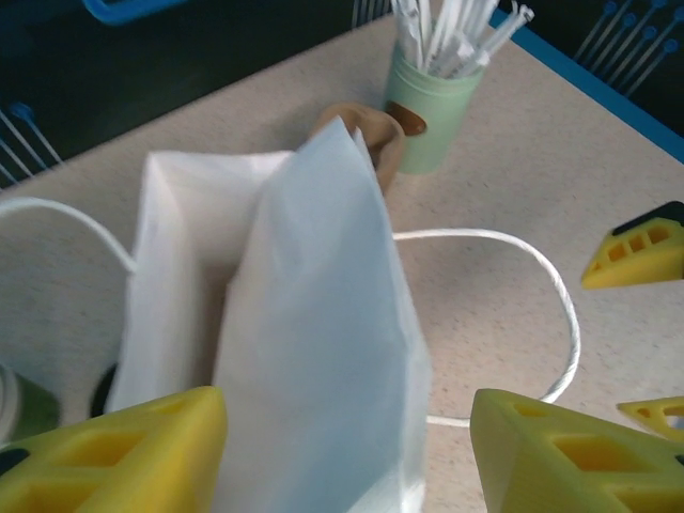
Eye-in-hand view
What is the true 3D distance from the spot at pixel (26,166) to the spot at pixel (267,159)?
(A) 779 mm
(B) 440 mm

(B)

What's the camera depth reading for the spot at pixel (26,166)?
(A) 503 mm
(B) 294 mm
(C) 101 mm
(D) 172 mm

(A)

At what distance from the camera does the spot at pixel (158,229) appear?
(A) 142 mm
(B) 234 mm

(B)

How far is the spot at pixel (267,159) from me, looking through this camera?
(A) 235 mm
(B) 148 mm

(A)

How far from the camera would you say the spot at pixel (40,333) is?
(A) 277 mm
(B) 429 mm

(B)

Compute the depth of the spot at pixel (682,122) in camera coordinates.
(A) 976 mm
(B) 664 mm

(B)

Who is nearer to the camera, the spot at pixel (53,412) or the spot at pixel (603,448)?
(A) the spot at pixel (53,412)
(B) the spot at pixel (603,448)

(B)

